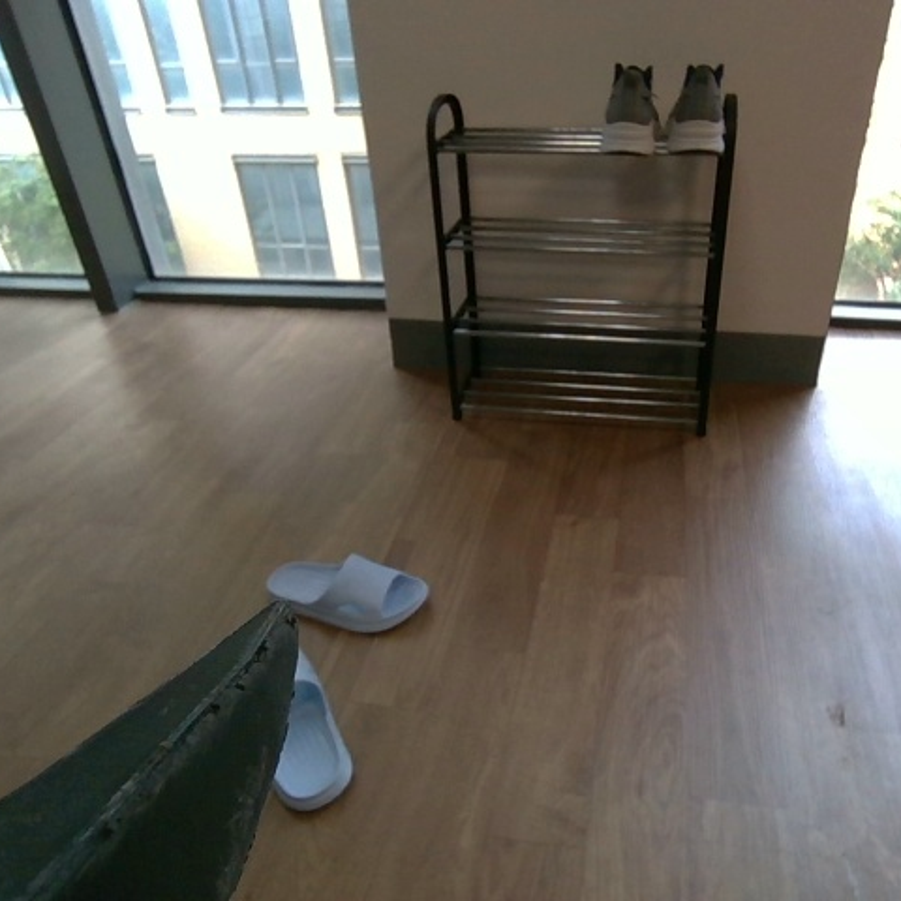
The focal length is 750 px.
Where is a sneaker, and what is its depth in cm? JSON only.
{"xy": [631, 117], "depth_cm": 113.9}
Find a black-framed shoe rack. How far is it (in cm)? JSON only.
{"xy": [644, 395], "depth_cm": 145.5}
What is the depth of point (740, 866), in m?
0.674
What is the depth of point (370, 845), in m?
0.699
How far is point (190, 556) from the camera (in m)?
1.040
